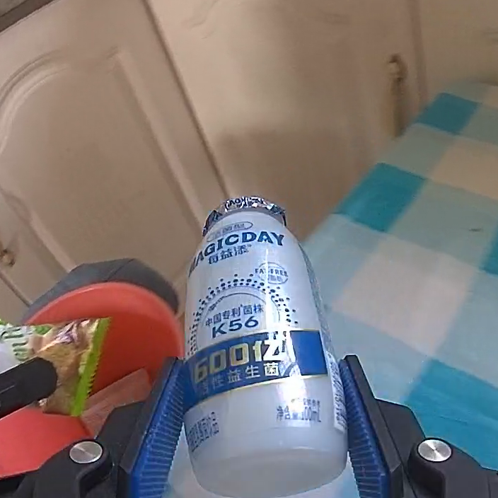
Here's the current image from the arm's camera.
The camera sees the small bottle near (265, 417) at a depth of 9.1 cm.
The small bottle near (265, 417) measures 3.7 cm across.
